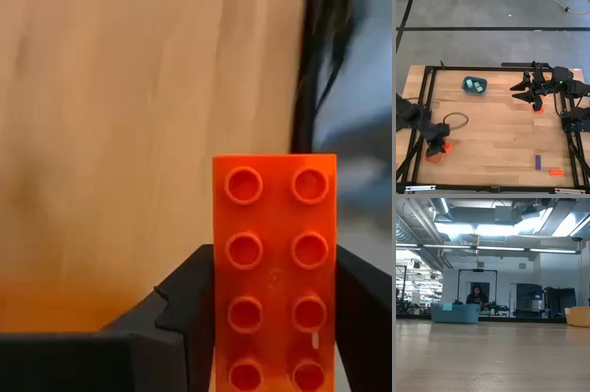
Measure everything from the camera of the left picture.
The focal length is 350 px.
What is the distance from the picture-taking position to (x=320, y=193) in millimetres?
88

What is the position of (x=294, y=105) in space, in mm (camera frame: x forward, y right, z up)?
(396, 114, 105)

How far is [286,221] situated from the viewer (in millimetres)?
89

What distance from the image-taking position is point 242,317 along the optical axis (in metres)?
0.090

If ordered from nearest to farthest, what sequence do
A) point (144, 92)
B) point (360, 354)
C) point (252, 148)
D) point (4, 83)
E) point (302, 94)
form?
point (360, 354) < point (4, 83) < point (144, 92) < point (252, 148) < point (302, 94)

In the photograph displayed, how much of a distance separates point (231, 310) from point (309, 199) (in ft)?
0.114

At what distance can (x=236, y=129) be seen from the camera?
0.346 metres

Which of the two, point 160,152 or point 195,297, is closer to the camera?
point 195,297

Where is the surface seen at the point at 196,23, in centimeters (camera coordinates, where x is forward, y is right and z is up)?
(33.2, 0.2, 16.2)

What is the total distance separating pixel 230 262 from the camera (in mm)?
89

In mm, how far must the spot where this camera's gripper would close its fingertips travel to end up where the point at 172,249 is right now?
194

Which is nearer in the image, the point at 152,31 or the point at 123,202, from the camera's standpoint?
the point at 123,202

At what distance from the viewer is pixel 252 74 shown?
14.35 inches

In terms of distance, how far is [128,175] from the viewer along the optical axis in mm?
282

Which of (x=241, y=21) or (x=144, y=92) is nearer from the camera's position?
(x=144, y=92)

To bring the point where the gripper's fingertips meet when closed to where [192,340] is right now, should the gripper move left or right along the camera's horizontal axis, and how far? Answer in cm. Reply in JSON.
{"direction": "left", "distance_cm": 2.3}

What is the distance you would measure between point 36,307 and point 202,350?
19.6cm

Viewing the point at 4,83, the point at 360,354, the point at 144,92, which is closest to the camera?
the point at 360,354

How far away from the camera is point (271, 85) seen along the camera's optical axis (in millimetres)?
379

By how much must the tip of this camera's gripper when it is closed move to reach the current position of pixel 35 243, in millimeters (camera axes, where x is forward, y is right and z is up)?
(136, -127, -11)

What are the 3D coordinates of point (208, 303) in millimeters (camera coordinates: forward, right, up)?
(81, 3, -25)

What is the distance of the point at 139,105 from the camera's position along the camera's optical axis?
0.963 ft

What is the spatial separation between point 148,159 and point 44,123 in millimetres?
79

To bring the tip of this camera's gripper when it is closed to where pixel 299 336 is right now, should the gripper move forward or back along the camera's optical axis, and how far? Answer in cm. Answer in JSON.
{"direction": "back", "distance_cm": 1.8}

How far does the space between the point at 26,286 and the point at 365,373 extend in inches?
8.77

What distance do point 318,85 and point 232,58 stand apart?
13.1 centimetres

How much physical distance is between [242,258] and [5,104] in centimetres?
21.8
